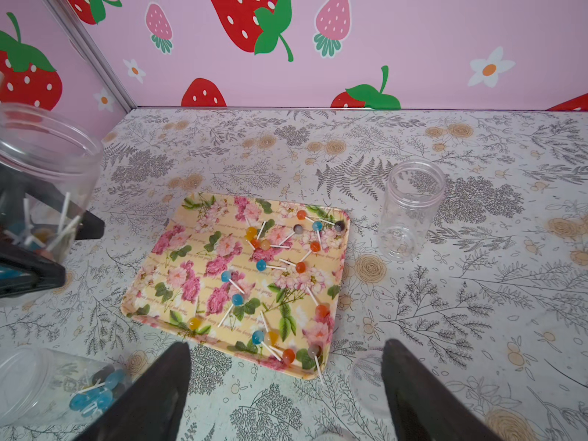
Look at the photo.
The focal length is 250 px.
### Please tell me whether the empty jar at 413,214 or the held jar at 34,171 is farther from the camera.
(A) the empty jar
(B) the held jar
A

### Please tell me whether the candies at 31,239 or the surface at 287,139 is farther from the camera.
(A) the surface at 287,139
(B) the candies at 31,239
A

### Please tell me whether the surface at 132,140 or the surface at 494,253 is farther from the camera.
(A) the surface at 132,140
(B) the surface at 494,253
A

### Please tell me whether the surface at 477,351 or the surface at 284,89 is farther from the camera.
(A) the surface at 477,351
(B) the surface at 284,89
B

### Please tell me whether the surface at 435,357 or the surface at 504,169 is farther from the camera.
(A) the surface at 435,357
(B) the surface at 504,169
B

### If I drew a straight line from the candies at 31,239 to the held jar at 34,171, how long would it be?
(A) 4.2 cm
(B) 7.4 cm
A

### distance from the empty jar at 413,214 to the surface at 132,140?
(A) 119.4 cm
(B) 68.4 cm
B

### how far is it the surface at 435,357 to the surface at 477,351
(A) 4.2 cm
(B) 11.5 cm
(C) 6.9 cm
A

